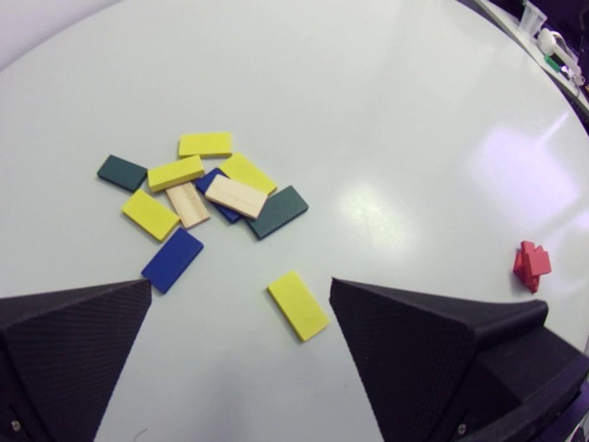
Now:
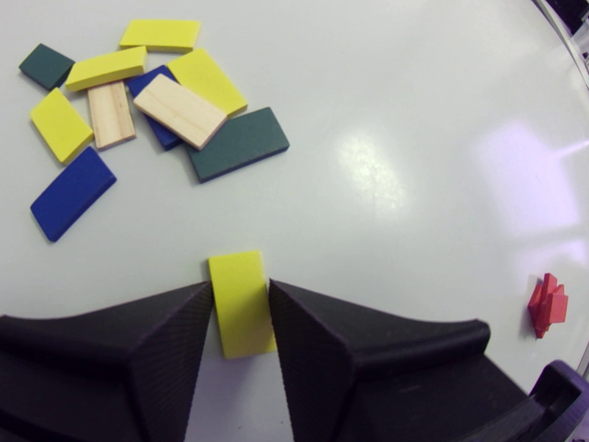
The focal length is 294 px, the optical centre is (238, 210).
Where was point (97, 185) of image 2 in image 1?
[191, 252]
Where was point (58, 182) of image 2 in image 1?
[160, 254]
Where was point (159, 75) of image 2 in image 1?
[217, 175]
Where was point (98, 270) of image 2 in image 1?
[201, 307]
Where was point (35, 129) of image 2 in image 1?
[129, 219]
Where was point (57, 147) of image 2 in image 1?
[154, 230]
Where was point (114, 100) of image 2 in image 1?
[188, 194]
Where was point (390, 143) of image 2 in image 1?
[372, 189]
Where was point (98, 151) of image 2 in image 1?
[186, 229]
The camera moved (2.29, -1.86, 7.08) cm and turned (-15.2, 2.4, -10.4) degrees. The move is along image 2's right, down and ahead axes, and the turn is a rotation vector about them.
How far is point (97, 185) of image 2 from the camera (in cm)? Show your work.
Same point in image 1: (191, 252)
Lens distortion: too large to triangulate
Depth by eye ≈ 11.6 cm
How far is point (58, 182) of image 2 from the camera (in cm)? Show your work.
Same point in image 1: (160, 254)
Lens distortion: too large to triangulate
Depth by eye ≈ 11.4 cm
